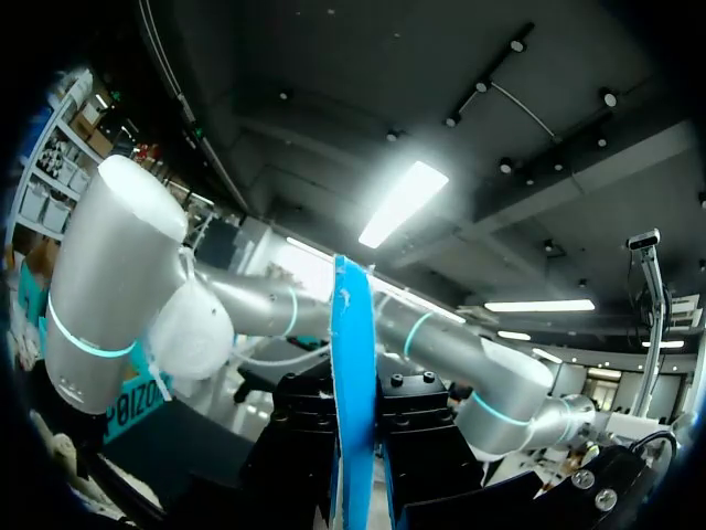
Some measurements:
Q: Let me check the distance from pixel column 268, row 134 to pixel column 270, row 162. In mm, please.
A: Around 759 millimetres
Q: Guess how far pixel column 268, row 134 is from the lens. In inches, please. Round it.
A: Around 104 inches
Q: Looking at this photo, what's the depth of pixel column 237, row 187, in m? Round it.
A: Around 3.83 metres
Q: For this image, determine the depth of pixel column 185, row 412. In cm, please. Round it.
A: Around 49 centimetres
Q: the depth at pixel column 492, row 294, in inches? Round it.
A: Around 160 inches
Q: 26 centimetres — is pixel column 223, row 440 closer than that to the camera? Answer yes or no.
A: No
